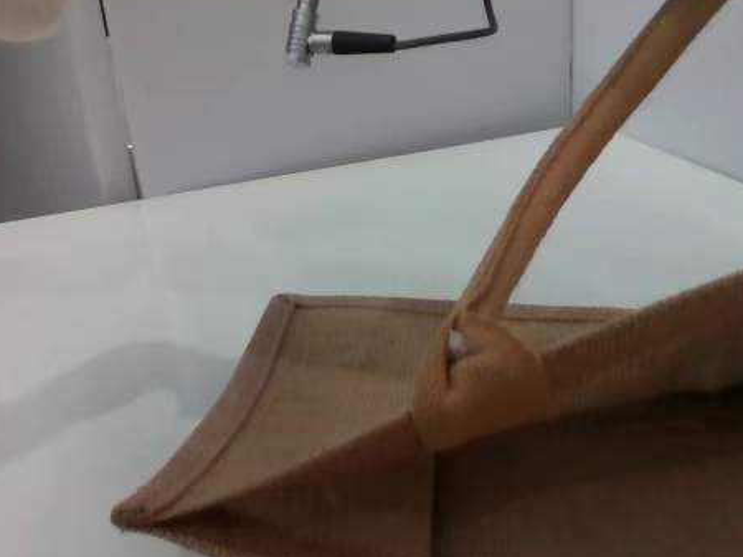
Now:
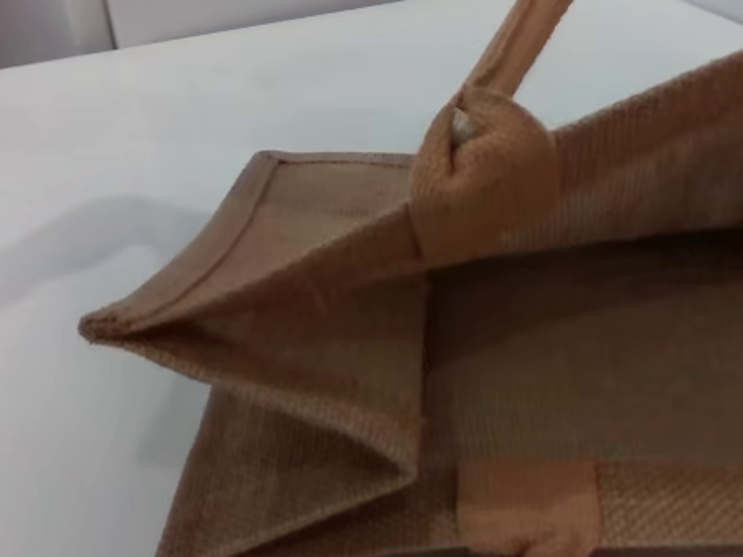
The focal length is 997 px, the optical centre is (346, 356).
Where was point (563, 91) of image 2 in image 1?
[557, 244]
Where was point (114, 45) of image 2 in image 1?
[138, 194]
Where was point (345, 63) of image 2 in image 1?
[353, 215]
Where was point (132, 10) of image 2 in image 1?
[155, 166]
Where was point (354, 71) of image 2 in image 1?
[361, 223]
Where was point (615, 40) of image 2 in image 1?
[605, 195]
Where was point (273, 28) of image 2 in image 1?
[285, 182]
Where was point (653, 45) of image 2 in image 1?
[640, 200]
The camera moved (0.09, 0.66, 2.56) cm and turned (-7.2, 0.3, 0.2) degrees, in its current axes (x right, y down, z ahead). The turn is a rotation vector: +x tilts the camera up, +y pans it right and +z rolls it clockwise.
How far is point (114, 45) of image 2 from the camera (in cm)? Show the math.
Match in image 1: (138, 194)
Lens distortion: small
Corrected for the turn = (138, 194) rotated by (7.2, -0.3, -0.2) degrees = (126, 63)
Disparity in y = 63 − 45 = 18 px
Pixels from centre = 63 − 356 = -293 px
Depth = (focal length × move down − pixels from centre × move ahead) ÷ disparity = (997 × 0.66 − (-293) × 2.56) ÷ 18 = (658.02 − (-750.08)) ÷ 18 = 1408.1 ÷ 18 = 78.2 cm
